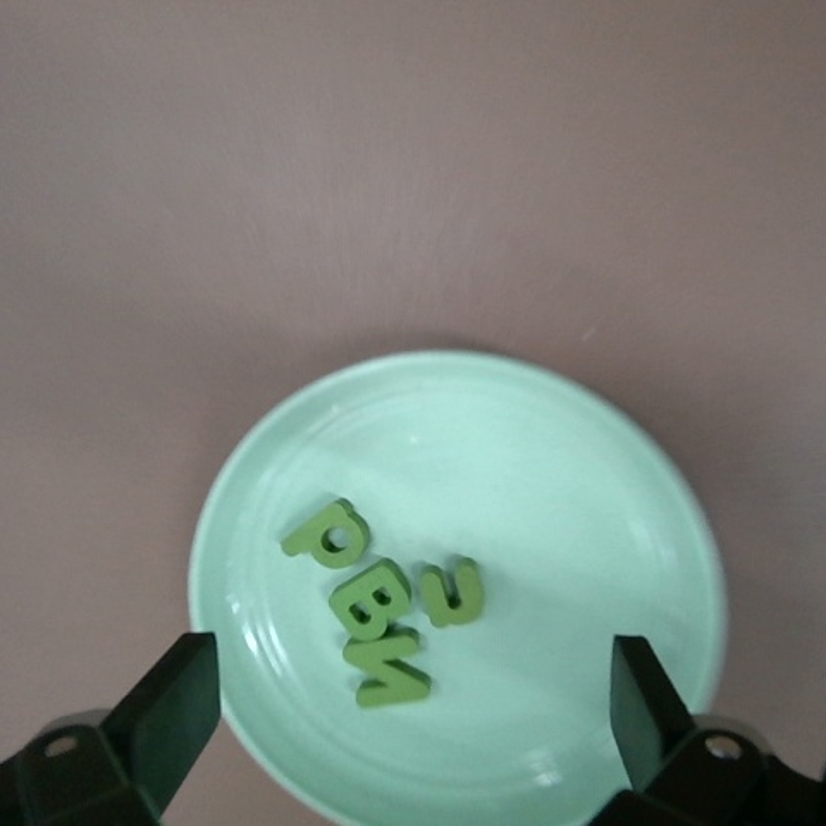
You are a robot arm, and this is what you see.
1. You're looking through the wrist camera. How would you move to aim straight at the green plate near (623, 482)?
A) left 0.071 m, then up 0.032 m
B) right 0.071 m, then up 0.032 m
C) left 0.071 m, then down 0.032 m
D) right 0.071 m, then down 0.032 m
B)
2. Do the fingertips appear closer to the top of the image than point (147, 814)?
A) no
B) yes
B)
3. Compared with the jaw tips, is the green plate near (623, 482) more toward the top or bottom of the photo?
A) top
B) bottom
A)
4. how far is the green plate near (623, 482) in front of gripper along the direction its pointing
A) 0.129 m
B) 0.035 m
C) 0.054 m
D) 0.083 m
D)
